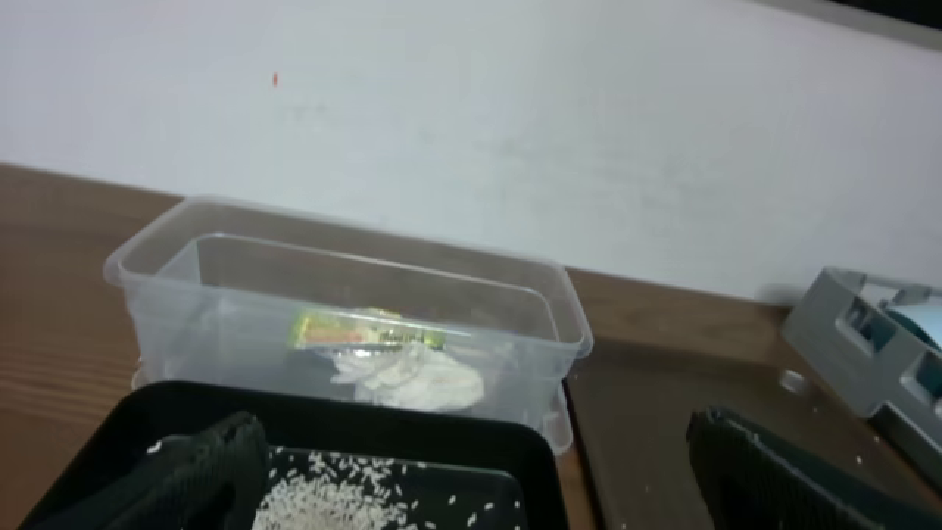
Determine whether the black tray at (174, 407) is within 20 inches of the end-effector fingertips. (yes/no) yes
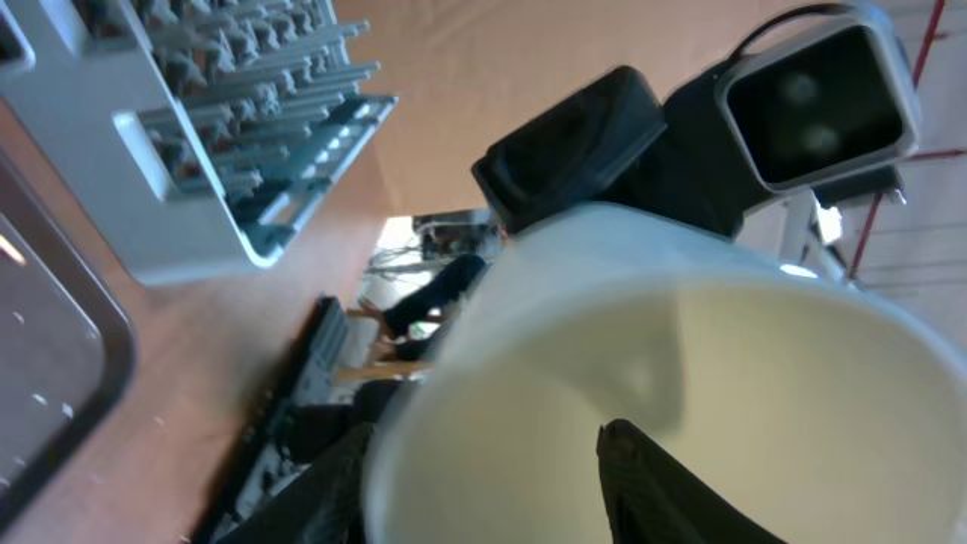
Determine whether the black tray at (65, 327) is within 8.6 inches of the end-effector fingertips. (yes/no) no
